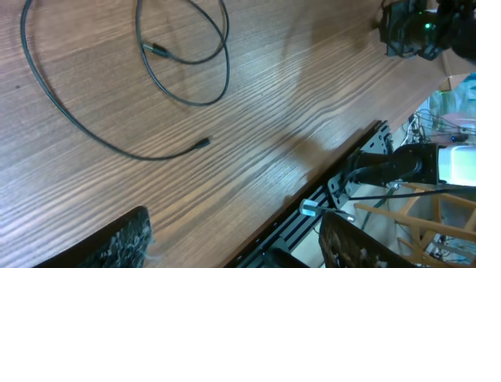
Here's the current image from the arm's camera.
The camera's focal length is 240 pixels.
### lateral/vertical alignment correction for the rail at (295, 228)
That's 9.9 cm to the right and 25.6 cm down.

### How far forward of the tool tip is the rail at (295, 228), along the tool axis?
Estimated 23.2 cm.

